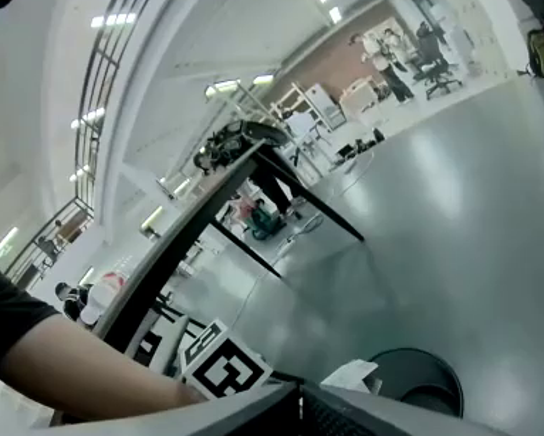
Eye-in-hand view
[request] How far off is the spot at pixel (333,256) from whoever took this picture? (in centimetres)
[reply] 123.1
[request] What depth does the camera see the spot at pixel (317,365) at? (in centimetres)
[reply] 71.6
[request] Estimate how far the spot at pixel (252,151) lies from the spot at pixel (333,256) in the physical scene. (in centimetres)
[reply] 76.9
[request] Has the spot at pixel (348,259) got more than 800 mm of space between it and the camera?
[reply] yes
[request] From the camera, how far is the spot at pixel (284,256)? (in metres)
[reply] 1.755
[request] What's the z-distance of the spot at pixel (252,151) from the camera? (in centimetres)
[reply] 79.3
